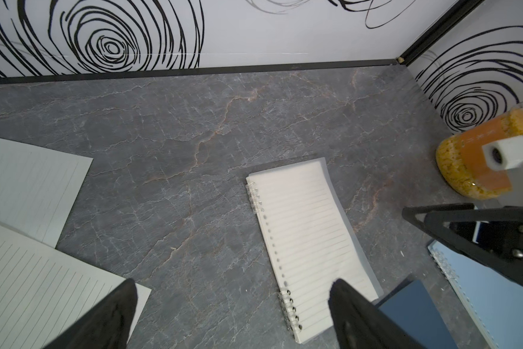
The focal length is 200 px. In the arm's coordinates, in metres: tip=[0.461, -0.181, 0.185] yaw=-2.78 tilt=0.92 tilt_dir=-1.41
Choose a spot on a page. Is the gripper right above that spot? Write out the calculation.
Page: at (19, 181)
Where the gripper would land: (199, 274)
Gap right in the picture ~ -0.221 m
Gap up in the picture ~ 0.095 m
Picture right, in the arm's axes = (cos(yaw), sin(yaw)) = (cos(-2.78), sin(-2.78)) = (-0.935, -0.354)
Picture up, in the arm's axes = (-sin(yaw), cos(yaw)) = (0.354, -0.935)
Move = gap right * picture right + gap up * picture up = -0.221 * (-0.935, -0.354) + 0.095 * (0.354, -0.935) = (0.240, -0.011) m
New position = tip + move = (0.461, -0.181) + (0.240, -0.011) = (0.701, -0.192) m
Distance to move = sqrt(0.240**2 + (-0.011)**2) = 0.240 m
Lined up (within 0.02 m)? 0.240 >= 0.02, so no
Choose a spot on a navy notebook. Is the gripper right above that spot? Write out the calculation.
Navy notebook: at (410, 308)
Where the gripper would land: (199, 274)
Gap right in the picture ~ 0.318 m
Gap up in the picture ~ -0.046 m
Picture right, in the arm's axes = (cos(yaw), sin(yaw)) = (cos(-2.78), sin(-2.78)) = (-0.935, -0.354)
Picture up, in the arm's axes = (-sin(yaw), cos(yaw)) = (0.354, -0.935)
Move = gap right * picture right + gap up * picture up = 0.318 * (-0.935, -0.354) + (-0.046) * (0.354, -0.935) = (-0.314, -0.070) m
New position = tip + move = (0.461, -0.181) + (-0.314, -0.070) = (0.147, -0.251) m
Distance to move = sqrt((-0.314)**2 + (-0.070)**2) = 0.322 m
Lined up (within 0.02 m)? 0.322 >= 0.02, so no
